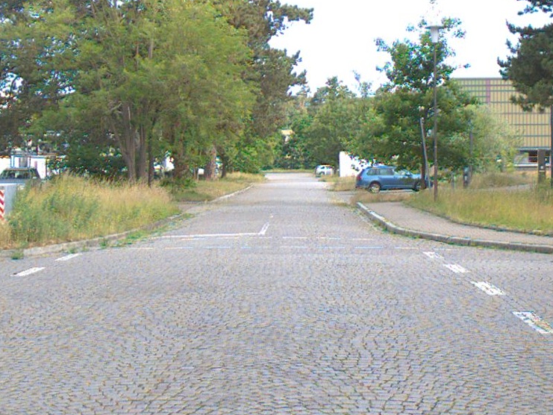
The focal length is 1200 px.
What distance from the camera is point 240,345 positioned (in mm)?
9758

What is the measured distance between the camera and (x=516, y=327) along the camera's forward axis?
10.7 metres

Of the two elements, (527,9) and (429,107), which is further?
(429,107)

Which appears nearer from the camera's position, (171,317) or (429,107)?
(171,317)

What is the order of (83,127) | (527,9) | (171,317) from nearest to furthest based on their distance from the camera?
(171,317)
(527,9)
(83,127)

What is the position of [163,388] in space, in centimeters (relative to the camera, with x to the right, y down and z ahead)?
(-74, 113, 789)

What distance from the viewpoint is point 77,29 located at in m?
60.9

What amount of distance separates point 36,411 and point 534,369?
3.56 meters

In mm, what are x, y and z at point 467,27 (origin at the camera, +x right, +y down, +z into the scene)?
(7828, -6999, 49184)

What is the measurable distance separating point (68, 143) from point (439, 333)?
1921 inches

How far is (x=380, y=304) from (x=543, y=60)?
25.8 metres

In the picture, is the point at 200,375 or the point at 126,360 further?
the point at 126,360

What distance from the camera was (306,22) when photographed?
65299 mm

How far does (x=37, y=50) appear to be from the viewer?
5587cm

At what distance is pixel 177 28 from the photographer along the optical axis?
51.2 metres

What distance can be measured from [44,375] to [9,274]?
8.65m

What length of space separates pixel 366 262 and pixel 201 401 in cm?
1060

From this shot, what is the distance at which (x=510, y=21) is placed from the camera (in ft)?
131

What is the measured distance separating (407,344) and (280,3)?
56.0 m

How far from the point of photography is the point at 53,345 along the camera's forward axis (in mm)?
10010

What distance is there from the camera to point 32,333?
35.4 ft

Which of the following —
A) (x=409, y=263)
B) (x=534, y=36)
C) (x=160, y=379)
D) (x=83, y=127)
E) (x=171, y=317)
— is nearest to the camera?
(x=160, y=379)

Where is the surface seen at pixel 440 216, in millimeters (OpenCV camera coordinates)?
(4320, 207, 31709)
